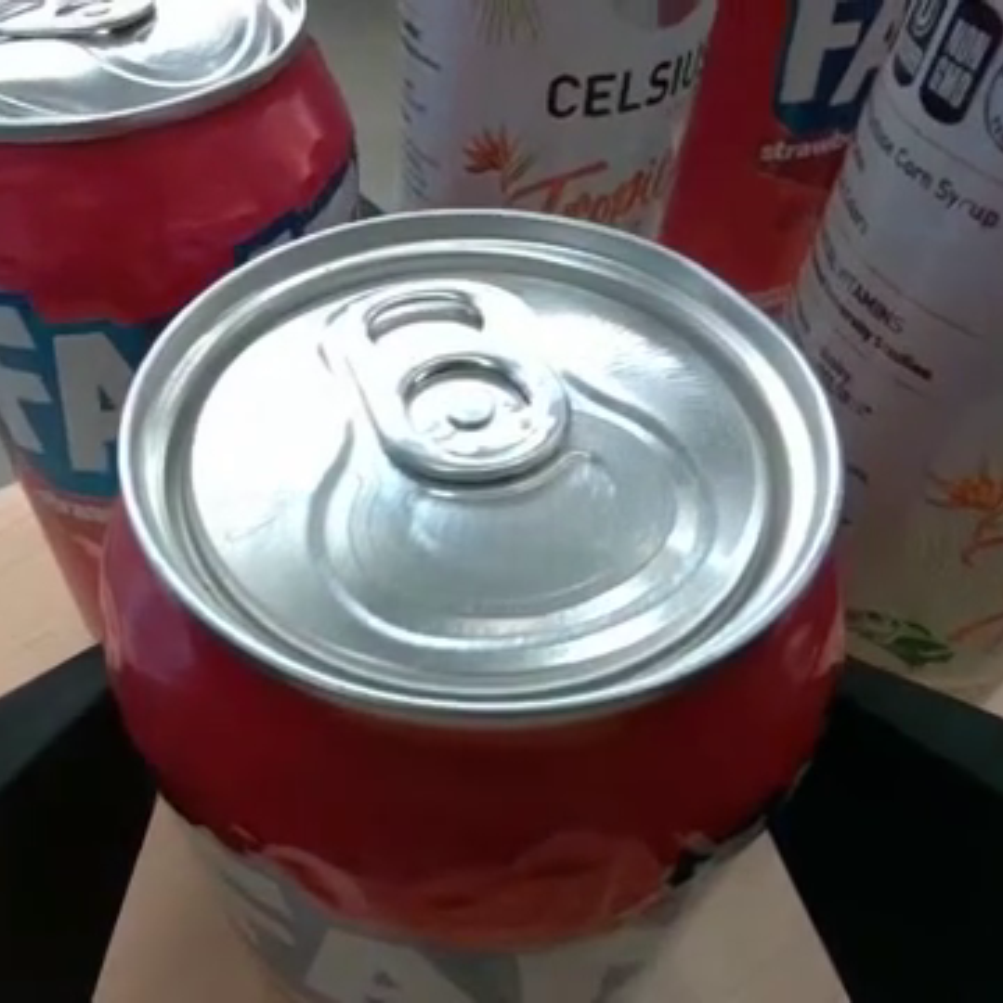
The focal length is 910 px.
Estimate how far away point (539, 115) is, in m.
0.155
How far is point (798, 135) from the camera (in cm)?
21.4
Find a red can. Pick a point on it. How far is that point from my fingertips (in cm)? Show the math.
Where the fingertips would meet: pixel (458, 666), depth ≈ 11.0 cm
Red can: pixel (466, 614), depth ≈ 6.3 cm
Ahead = object depth - fingertip depth = 6.3 - 11.0 = -4.7 cm
Right of the fingertips ≈ -0.4 cm
Down from the fingertips ≈ -1.2 cm
Straight-line distance = √(ahead² + right² + down²) = √((-4.7)² + (-0.4)² + (-1.2)²) = 4.9 cm
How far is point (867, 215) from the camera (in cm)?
10.8
